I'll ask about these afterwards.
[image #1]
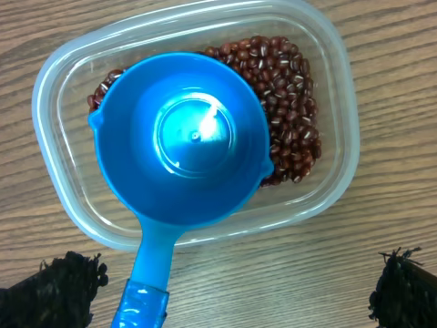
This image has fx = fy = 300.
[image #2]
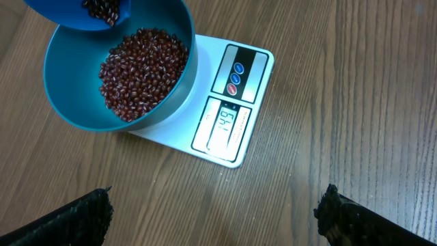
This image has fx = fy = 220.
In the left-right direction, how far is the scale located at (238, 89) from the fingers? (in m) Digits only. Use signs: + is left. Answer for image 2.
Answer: -0.024
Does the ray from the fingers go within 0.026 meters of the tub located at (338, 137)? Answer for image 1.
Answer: no
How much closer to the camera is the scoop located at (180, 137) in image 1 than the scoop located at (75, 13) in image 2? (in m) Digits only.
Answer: 0.060
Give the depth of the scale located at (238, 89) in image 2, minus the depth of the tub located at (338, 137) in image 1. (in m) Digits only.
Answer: 0.119
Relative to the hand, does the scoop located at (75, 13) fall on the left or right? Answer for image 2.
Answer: left
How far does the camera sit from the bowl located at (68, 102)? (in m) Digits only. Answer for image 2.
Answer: 0.233
